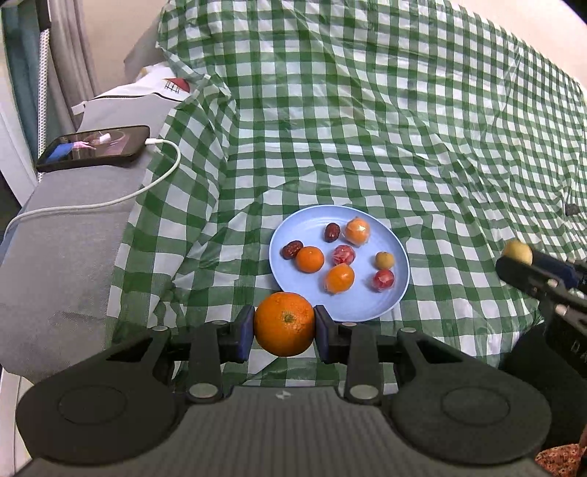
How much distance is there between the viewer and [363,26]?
1.600ft

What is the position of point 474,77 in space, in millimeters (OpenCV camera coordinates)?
(554, -490, 539)

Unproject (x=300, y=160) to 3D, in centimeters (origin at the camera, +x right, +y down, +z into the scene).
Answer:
(3.1, -17.3, 54.3)

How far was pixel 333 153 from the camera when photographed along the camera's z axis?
1.836 feet

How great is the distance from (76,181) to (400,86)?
0.725 metres

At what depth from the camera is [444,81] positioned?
56.1 centimetres

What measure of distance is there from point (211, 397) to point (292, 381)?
0.245 metres

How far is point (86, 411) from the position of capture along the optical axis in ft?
0.133

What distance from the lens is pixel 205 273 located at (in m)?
0.356

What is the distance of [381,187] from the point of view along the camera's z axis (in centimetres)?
50.6

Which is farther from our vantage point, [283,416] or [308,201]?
[308,201]

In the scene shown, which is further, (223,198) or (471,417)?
(223,198)

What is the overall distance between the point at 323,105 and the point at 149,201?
0.482 m

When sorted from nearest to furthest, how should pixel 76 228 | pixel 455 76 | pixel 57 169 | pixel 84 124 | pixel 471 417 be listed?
pixel 471 417, pixel 76 228, pixel 57 169, pixel 84 124, pixel 455 76

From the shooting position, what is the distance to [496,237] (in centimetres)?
43.1

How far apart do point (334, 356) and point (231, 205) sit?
38.4cm

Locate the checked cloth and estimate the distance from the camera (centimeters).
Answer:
(367,128), 59.1 centimeters

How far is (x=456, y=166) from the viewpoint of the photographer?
21.75 inches

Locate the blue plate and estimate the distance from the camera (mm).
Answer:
(398, 294), 335 mm
